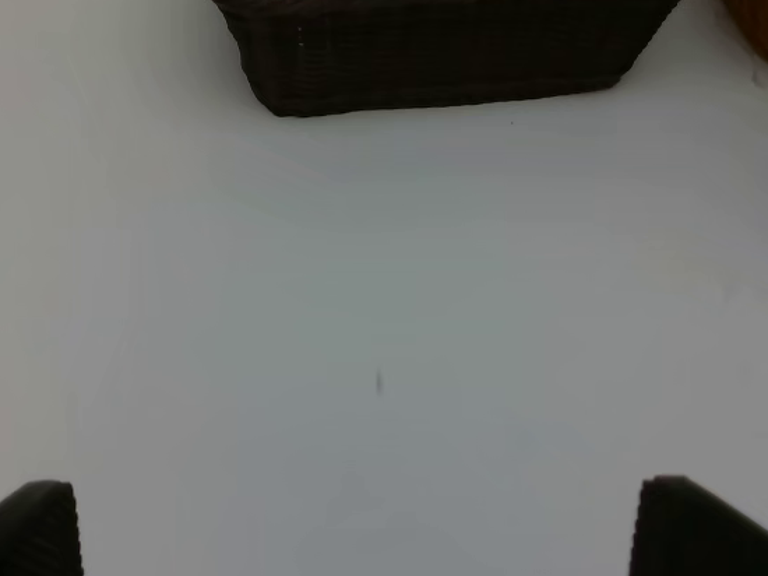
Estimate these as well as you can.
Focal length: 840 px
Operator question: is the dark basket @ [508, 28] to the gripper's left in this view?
No
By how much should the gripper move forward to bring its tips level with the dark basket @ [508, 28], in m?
0.392
